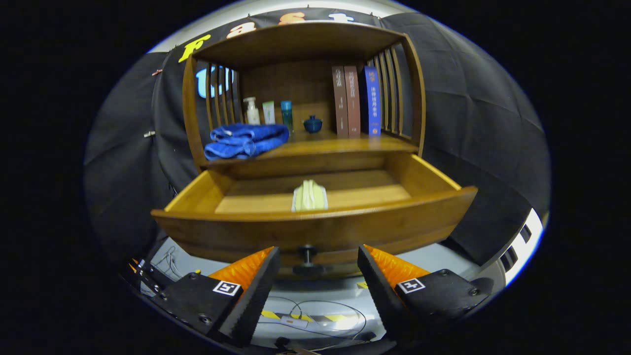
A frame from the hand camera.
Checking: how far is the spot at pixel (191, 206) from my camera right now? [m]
0.253 m
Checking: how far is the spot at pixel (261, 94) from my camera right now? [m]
0.528 m
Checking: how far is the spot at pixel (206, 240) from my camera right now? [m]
0.166 m
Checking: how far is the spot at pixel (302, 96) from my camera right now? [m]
0.546 m
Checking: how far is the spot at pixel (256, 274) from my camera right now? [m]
0.086 m
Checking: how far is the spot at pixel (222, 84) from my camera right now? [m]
0.360 m
